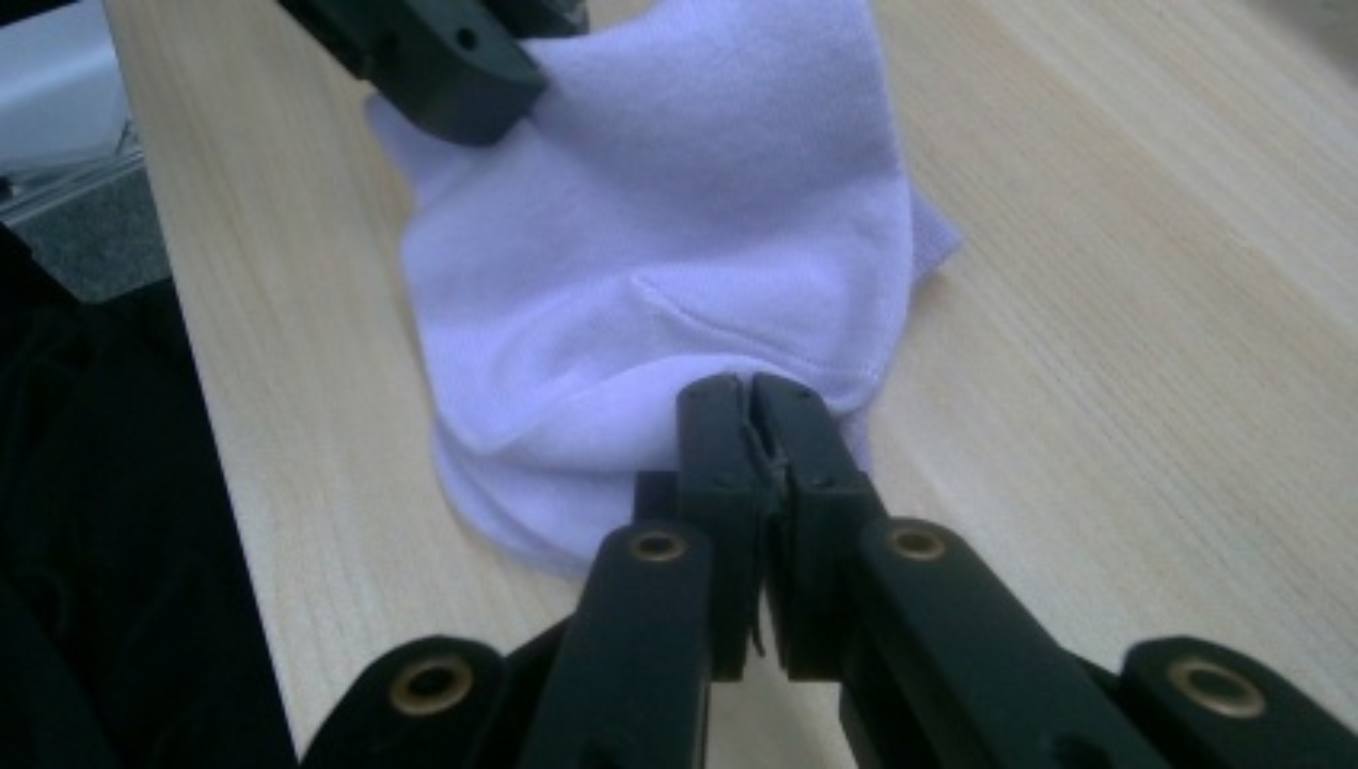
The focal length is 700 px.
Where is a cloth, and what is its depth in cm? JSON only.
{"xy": [687, 235], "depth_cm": 10.1}
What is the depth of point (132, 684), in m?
0.204
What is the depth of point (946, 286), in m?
0.135
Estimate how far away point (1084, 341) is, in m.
0.128
